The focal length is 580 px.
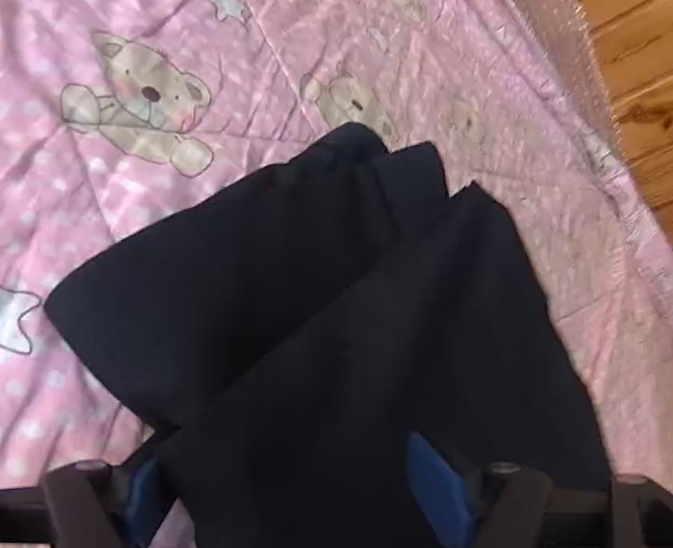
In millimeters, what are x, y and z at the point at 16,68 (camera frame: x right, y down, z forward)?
(-99, -66, 152)

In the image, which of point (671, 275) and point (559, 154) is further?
point (671, 275)

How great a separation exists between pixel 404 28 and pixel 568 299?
0.772 feet

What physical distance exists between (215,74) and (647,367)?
0.542 m

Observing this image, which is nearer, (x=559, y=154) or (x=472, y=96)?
(x=472, y=96)

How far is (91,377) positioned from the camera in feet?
0.455

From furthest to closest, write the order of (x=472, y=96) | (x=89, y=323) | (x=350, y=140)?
(x=472, y=96)
(x=350, y=140)
(x=89, y=323)

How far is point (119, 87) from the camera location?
0.183 m

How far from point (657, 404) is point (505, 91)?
0.370 meters

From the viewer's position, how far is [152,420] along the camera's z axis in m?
0.141

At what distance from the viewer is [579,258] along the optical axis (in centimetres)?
47.4

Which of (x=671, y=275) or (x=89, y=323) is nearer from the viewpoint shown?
(x=89, y=323)

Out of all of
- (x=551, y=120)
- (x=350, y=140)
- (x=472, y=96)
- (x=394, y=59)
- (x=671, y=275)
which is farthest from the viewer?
(x=671, y=275)

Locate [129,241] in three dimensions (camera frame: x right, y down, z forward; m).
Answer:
(-0.057, -0.009, 0.153)

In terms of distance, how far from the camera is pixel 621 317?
20.43 inches

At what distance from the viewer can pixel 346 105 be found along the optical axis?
28.4 centimetres

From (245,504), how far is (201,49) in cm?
17.5

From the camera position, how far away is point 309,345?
0.180 metres

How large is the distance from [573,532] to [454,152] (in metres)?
0.302

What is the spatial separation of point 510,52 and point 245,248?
419 mm

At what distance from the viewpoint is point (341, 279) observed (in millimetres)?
202

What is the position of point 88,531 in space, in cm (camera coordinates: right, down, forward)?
(-3.5, 3.6, 7.0)

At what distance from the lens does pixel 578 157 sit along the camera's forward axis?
22.80 inches
